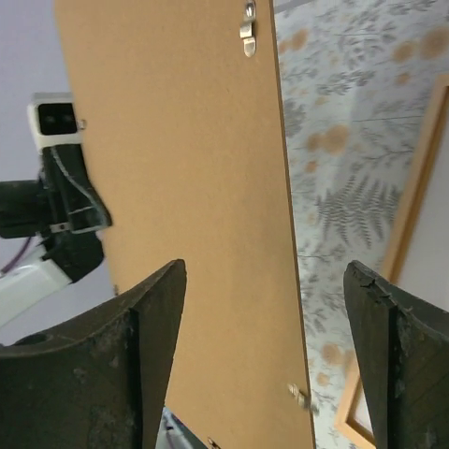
How should I move, left or right, to get my gripper in line with the backing board near column 186, row 161?
That's left.
does the small metal clip near column 246, row 30 fall within 0.23 metres of gripper tips
yes
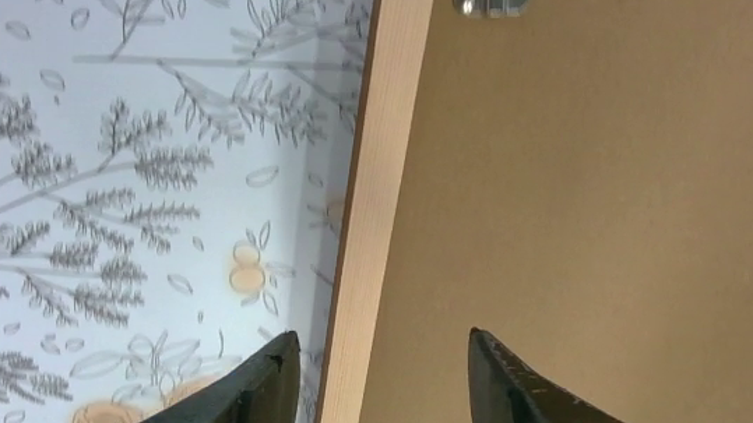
How should I move, left or right, to get my gripper in line with the small metal clip near column 491, row 2?
That's right.
